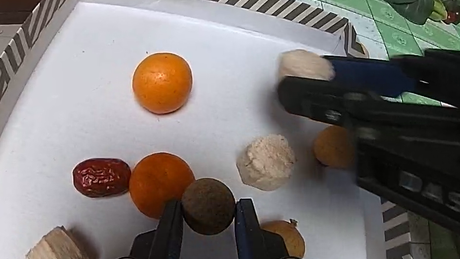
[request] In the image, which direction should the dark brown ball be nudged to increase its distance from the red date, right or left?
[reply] right
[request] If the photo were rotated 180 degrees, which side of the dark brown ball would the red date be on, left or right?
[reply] right
